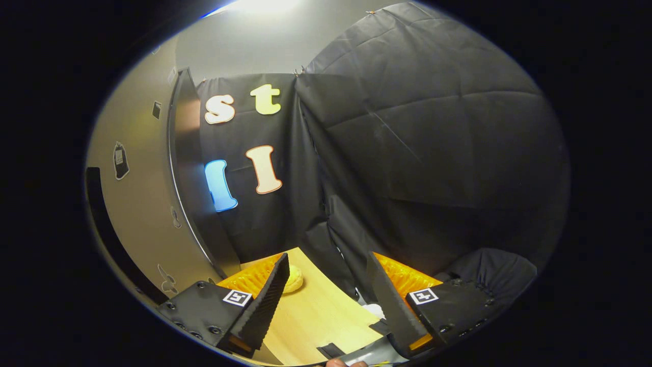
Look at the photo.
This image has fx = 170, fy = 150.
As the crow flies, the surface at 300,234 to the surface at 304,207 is 0.232 m.
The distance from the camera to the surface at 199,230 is 0.305 m.
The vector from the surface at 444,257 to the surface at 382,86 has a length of 0.716 m.
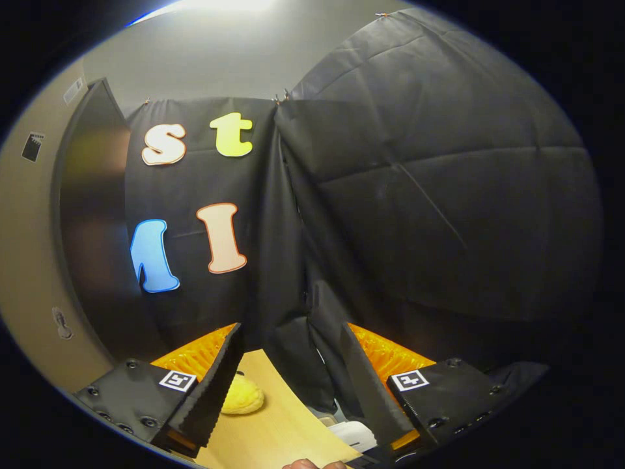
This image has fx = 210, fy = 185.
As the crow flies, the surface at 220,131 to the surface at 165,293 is 0.819 m.
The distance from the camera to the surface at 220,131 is 0.771 m.
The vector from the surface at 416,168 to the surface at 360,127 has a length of 0.211 m.
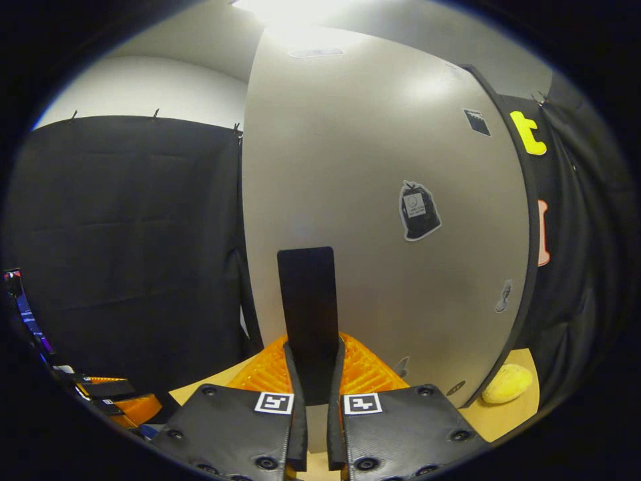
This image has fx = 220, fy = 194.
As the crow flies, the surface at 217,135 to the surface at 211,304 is 0.546 m.
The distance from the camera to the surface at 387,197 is 0.147 m.
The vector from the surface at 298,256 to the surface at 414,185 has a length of 0.107 m.
